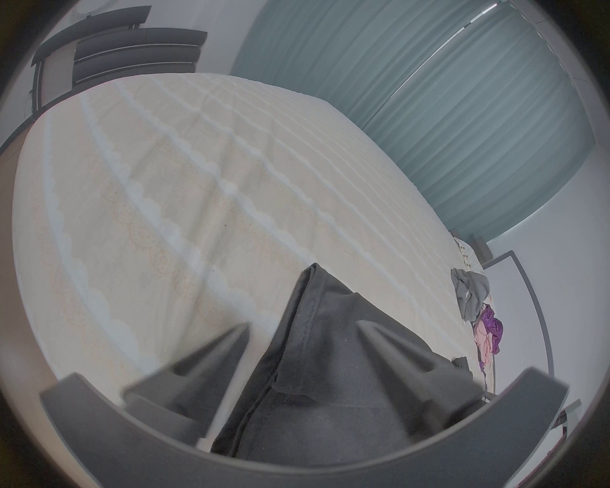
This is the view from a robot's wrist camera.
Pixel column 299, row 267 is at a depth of 161 millimeters.
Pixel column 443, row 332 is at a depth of 271 millimeters.
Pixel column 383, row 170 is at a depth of 587 millimeters.
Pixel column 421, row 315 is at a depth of 245 millimeters.
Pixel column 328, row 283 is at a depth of 166 millimeters.
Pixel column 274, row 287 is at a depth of 137 millimeters.
